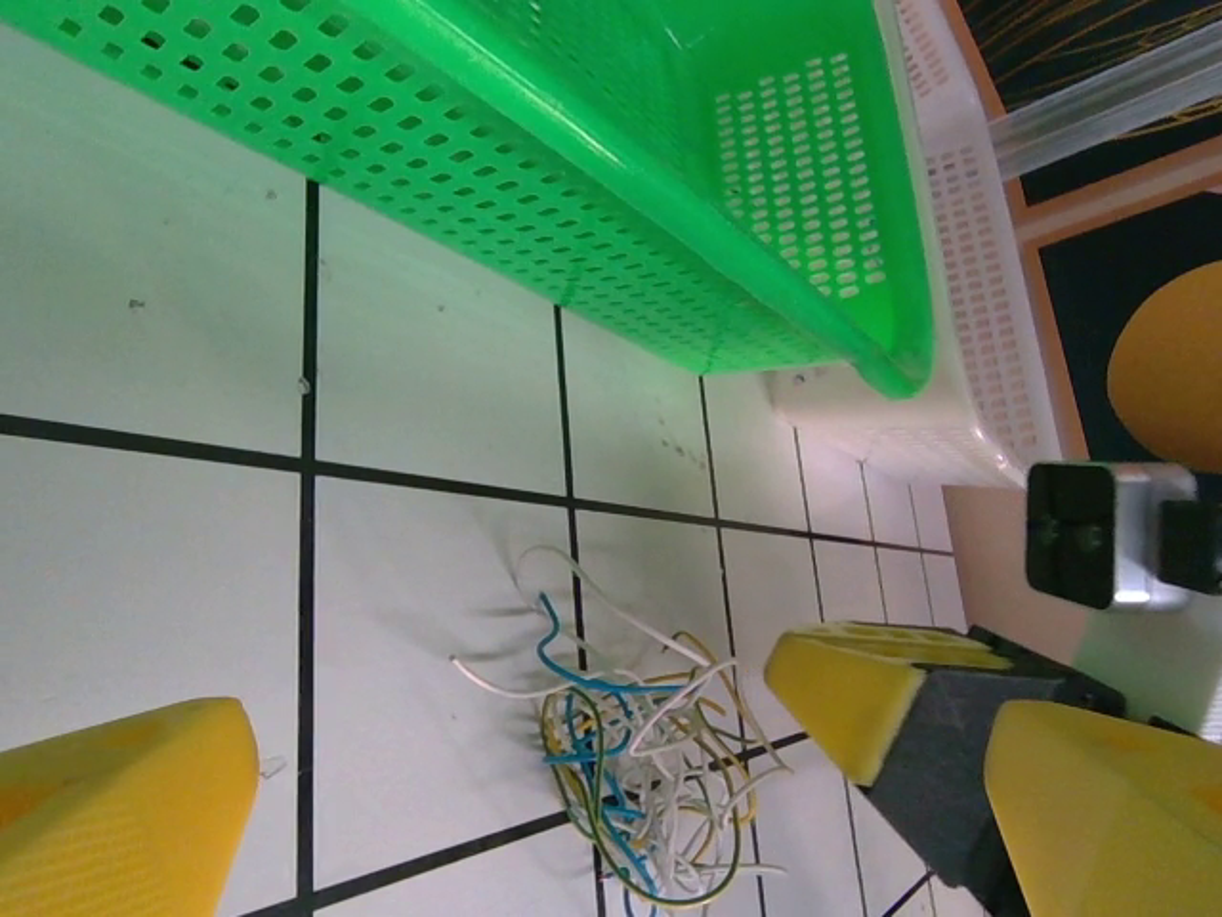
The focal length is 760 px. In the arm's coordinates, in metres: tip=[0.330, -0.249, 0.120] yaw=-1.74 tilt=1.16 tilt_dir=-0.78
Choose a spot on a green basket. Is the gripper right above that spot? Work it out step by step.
Green basket: at (527, 104)
Going straight down, the gripper lands at: (198, 748)
Offset right in the image ≈ -0.009 m (measured parallel to the ground, though from here the point appears right of the landing spot)
Offset up in the image ≈ 0.107 m
Image right, in the arm's axes = (cos(yaw), sin(yaw)) = (cos(-1.74), sin(-1.74)) = (-0.168, -0.986)
Image up, in the arm's axes = (-sin(yaw), cos(yaw)) = (0.986, -0.168)
Move = offset right · image right + offset up · image up = -0.009 · (-0.168, -0.986) + 0.107 · (0.986, -0.168) = (0.107, -0.009) m
Goal = tip + move = (0.330, -0.249) + (0.107, -0.009) = (0.437, -0.258) m
Length of the move = √(0.107² + (-0.009)²) = 0.107 m
Lined up (within 0.02 m)? 0.107 ≥ 0.02, so no
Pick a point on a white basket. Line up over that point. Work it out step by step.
White basket: at (978, 428)
Going straight down, the gripper lands at: (198, 748)
Offset right in the image ≈ 0.252 m
Offset up in the image ≈ 0.133 m
Image right, in the arm's axes = (cos(yaw), sin(yaw)) = (cos(-1.74), sin(-1.74)) = (-0.168, -0.986)
Image up, in the arm's axes = (-sin(yaw), cos(yaw)) = (0.986, -0.168)
Move = offset right · image right + offset up · image up = 0.252 · (-0.168, -0.986) + 0.133 · (0.986, -0.168) = (0.089, -0.271) m
Goal = tip + move = (0.330, -0.249) + (0.089, -0.271) = (0.419, -0.520) m
Length of the move = √(0.089² + (-0.271)²) = 0.285 m
Lined up before the move (within 0.02 m)? 0.285 ≥ 0.02, so no
